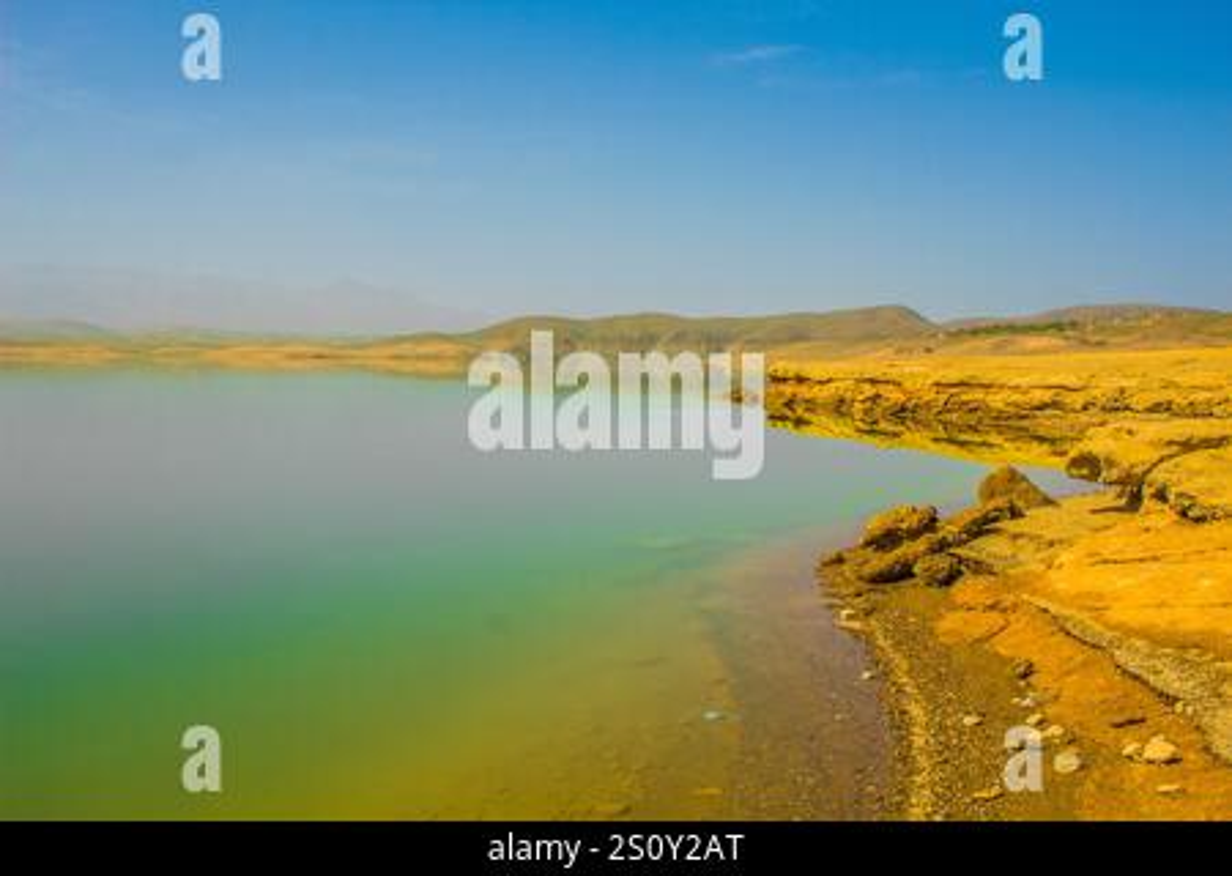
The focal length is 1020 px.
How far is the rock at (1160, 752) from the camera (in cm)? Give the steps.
Edge pixels: (1140, 754), (1180, 754)
True size ≈ 36.7 cm
Apparent size = 1180 - 1140 = 40 px
Distance from the camera = focal length × true size / apparent size = 1020 × 36.7 / 40 = 935.9 cm
